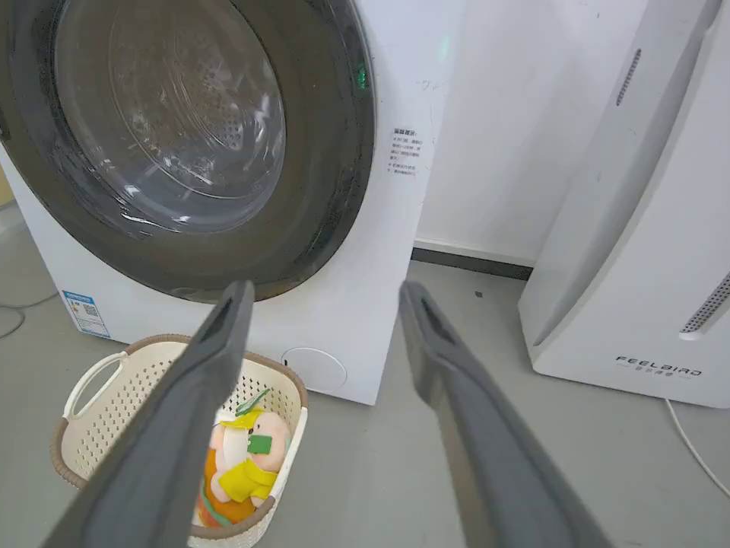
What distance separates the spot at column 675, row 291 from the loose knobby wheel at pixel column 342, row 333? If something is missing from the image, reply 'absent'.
absent

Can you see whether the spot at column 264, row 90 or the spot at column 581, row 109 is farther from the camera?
The spot at column 581, row 109, I'd say.

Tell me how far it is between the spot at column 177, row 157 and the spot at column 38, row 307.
Estimated: 23.9 in.

